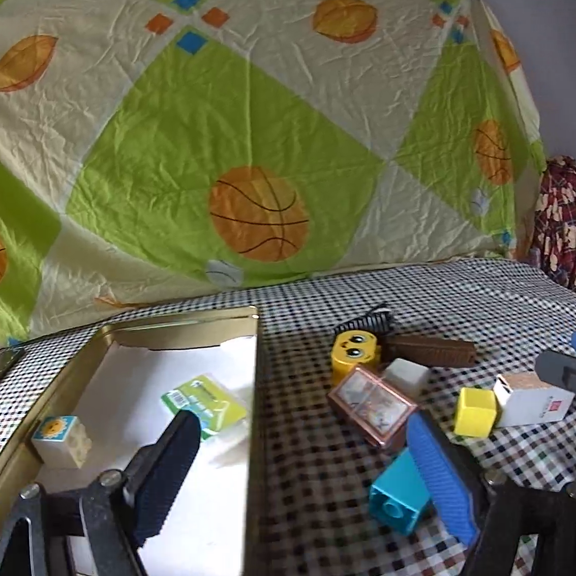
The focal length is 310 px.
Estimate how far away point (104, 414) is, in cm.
24.2
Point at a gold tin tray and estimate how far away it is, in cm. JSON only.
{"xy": [216, 331], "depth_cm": 33.7}
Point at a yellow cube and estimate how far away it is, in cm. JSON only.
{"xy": [476, 414], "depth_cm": 19.7}
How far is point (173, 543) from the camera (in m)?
0.139
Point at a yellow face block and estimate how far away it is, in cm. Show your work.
Location: (355, 347)
Edges: (331, 359), (379, 356)
Size in the image = √((379 − 331)² + (359 − 356)²) = 48 px
Real size ≈ 4.3 cm
Distance = focal length × real size / size in the image = 310 × 4.3 / 48 = 27.8 cm
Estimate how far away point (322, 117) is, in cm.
41.0
